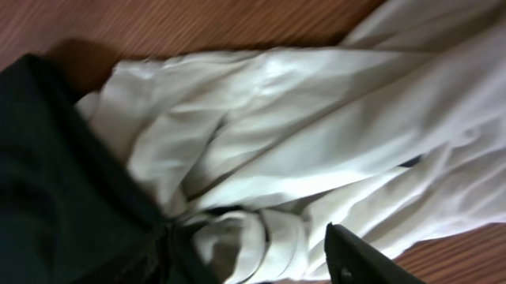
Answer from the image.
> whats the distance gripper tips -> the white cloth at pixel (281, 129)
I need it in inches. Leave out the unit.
2.2
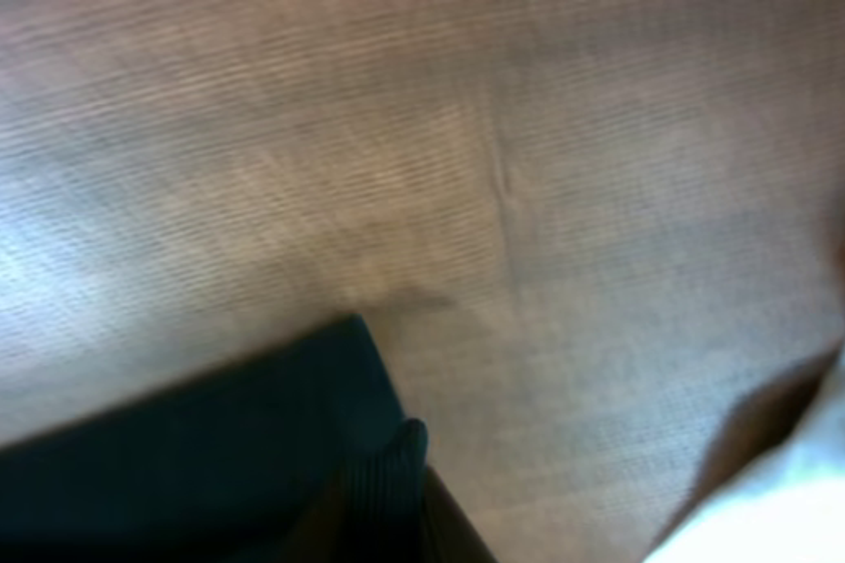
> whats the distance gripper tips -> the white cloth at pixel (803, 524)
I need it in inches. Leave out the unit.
5.7
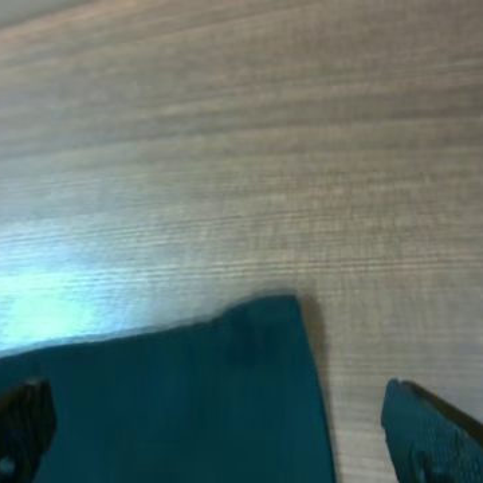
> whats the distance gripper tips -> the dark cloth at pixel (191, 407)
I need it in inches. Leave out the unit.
4.0
